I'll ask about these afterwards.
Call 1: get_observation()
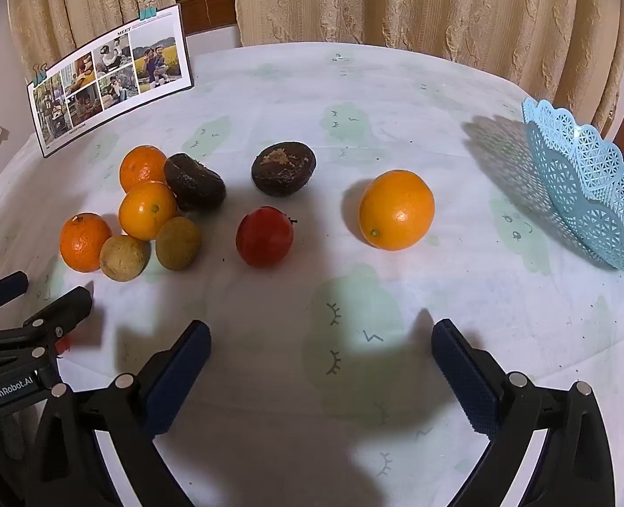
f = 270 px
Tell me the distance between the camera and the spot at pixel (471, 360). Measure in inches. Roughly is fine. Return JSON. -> {"estimate_in": 3}
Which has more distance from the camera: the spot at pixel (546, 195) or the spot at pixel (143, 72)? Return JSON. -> {"estimate": "spot at pixel (143, 72)"}
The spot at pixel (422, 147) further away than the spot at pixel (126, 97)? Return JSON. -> {"estimate": false}
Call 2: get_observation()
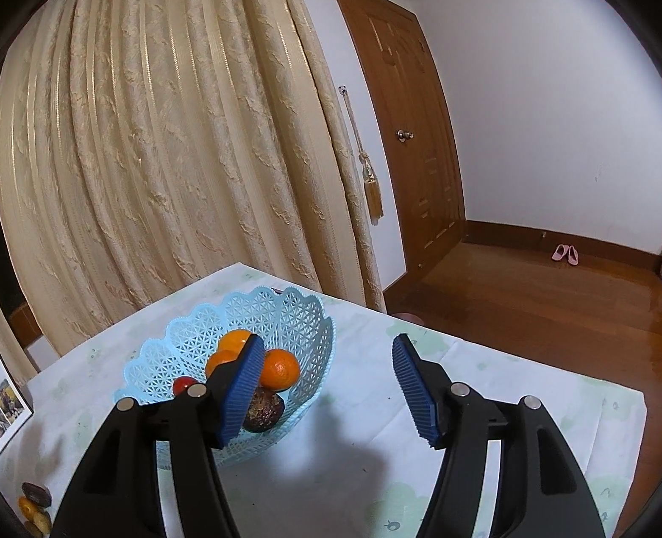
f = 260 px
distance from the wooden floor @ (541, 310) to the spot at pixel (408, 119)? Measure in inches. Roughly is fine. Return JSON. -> {"estimate_in": 55}
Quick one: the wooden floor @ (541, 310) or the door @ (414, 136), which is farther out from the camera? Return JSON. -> {"estimate": "door"}
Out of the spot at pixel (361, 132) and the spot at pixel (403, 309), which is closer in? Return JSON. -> {"estimate": "spot at pixel (361, 132)"}
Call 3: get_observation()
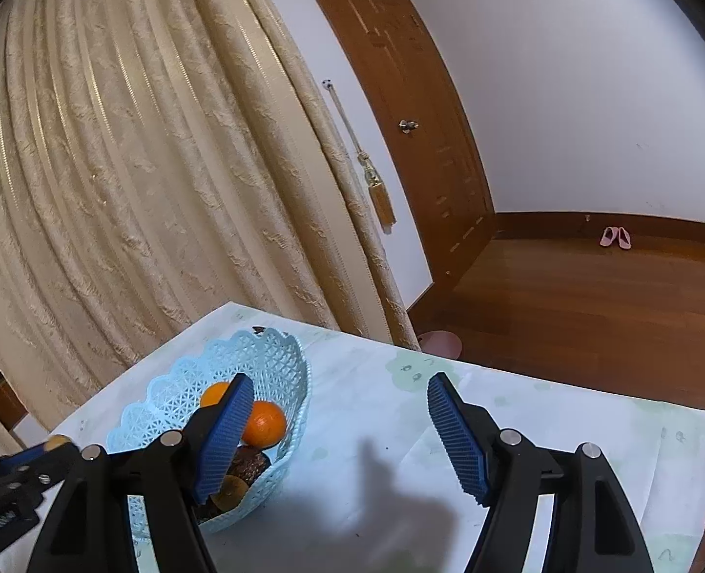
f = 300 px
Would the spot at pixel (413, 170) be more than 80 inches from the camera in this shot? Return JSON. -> {"estimate": false}
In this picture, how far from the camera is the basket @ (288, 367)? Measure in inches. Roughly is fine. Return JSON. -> {"estimate_in": 9}
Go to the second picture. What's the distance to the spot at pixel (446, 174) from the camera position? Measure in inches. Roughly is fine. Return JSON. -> {"estimate_in": 70}
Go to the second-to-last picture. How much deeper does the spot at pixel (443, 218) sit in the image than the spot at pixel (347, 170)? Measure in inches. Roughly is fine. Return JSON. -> {"estimate_in": 37}
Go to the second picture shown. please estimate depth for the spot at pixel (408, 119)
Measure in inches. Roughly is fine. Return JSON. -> {"estimate_in": 55}
